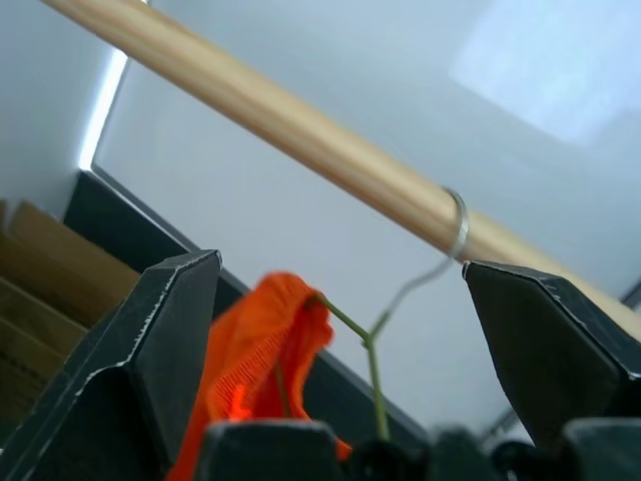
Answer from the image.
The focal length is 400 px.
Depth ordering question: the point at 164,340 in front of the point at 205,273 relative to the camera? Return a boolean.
true
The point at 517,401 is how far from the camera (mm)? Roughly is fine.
81 millimetres
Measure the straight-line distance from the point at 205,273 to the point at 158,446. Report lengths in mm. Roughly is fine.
38 millimetres
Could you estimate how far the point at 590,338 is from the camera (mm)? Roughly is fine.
63 millimetres
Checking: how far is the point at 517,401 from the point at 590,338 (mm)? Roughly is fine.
25 millimetres
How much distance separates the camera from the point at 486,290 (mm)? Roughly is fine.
95 millimetres
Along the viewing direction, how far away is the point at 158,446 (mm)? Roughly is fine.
66 millimetres
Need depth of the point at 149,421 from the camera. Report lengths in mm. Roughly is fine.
63 millimetres
